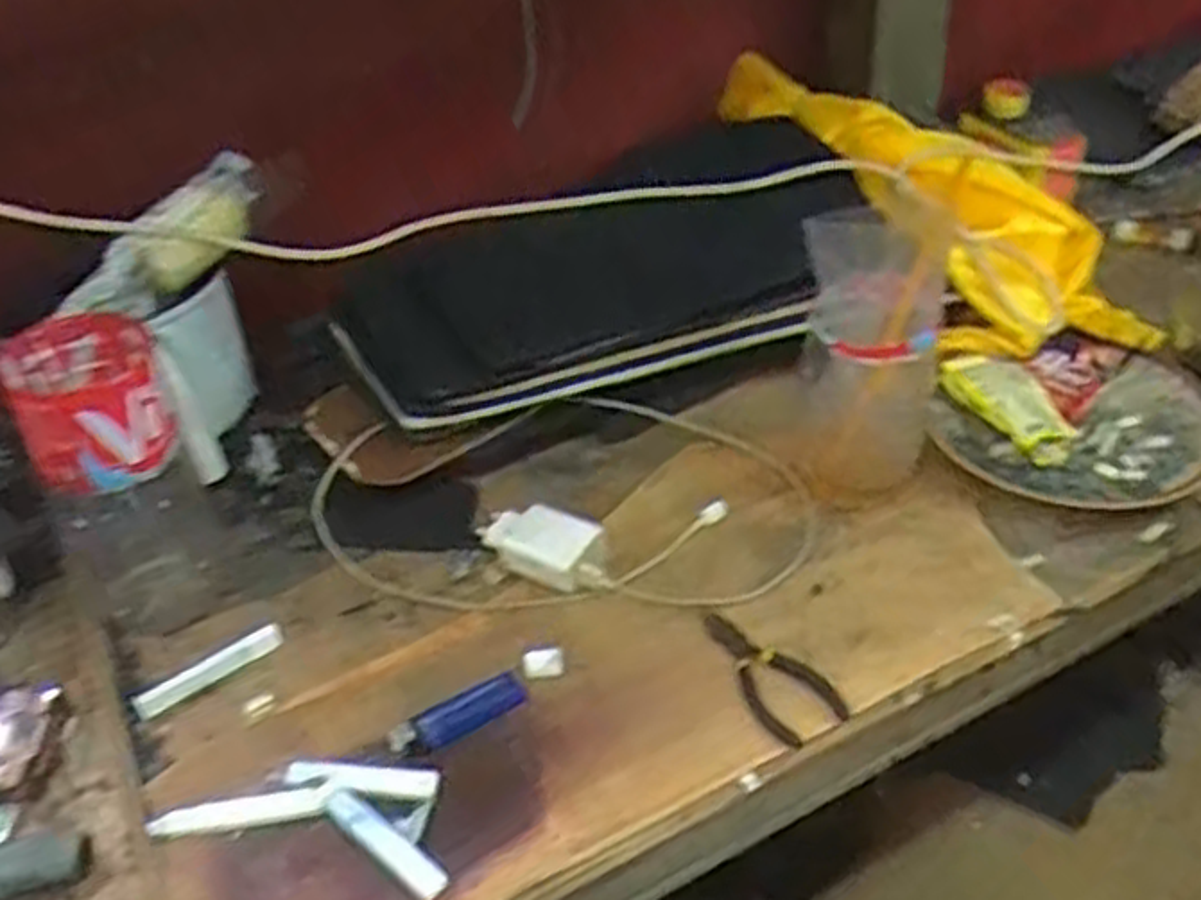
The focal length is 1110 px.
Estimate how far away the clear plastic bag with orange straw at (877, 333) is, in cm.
75.9
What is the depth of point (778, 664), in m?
0.669
